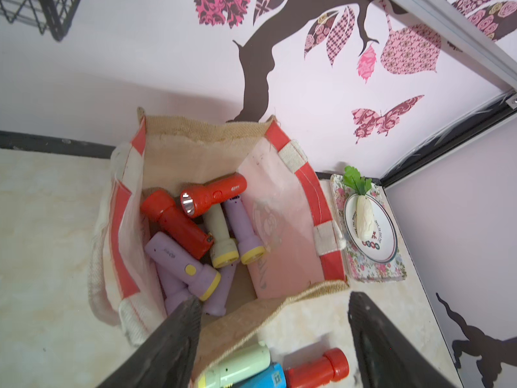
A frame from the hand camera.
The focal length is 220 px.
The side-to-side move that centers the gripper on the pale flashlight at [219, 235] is 91 mm left.
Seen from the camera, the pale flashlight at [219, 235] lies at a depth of 370 mm.
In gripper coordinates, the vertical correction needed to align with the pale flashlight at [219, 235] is 149 mm down.
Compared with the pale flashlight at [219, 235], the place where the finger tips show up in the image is lower.
